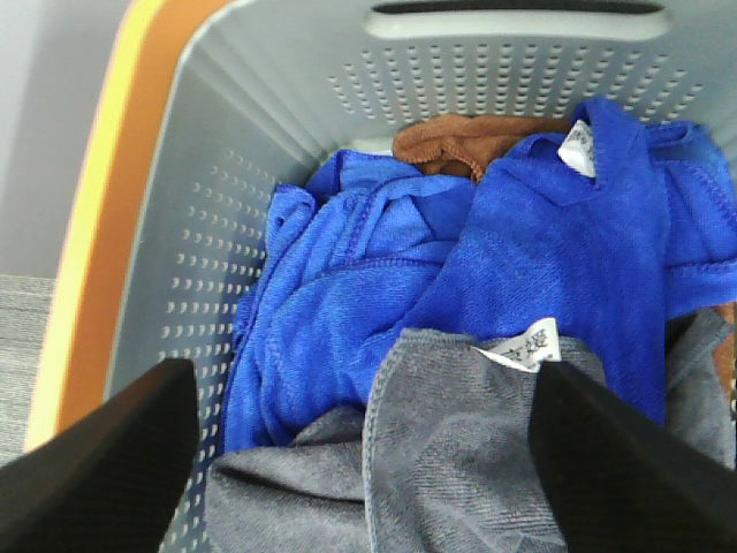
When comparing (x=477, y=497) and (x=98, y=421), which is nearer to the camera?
(x=98, y=421)

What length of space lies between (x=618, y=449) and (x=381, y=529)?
14.4 cm

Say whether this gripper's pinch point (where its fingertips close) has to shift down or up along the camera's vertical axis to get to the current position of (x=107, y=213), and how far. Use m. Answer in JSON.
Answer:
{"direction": "up", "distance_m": 0.044}

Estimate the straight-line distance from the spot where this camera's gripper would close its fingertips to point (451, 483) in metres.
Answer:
0.12

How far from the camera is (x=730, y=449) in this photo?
0.862 ft

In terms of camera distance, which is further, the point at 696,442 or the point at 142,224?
the point at 696,442

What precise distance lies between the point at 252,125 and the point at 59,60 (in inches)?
8.24

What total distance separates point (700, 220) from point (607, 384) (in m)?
0.10

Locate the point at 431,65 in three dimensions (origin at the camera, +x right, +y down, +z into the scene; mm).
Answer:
(30, -87, 267)

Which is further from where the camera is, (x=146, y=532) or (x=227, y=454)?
(x=227, y=454)

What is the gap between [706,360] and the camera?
27.5cm

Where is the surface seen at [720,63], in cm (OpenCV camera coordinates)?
(14.3, -7.6, 23.2)

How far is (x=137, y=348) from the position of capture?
8.74 inches

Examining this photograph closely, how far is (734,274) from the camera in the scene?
0.27 metres

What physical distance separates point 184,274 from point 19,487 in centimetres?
18.1

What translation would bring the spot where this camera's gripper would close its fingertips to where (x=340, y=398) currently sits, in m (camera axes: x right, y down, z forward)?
(-0.012, 0.039, 0.154)

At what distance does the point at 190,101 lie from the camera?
229 mm

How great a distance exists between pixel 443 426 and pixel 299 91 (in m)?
0.17

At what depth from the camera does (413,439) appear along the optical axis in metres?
0.22

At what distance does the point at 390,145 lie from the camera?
13.94 inches

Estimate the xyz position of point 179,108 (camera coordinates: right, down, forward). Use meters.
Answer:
(-0.073, -0.055, 0.222)

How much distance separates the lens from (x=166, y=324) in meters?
0.24

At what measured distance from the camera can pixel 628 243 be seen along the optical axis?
28.2cm

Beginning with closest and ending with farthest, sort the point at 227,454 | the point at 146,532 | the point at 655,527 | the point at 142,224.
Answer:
the point at 655,527, the point at 146,532, the point at 142,224, the point at 227,454

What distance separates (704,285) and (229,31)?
0.801 feet

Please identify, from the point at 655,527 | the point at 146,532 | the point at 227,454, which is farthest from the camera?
the point at 227,454

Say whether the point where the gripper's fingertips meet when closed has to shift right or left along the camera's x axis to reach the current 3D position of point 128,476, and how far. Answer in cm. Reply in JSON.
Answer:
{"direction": "left", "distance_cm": 3.6}
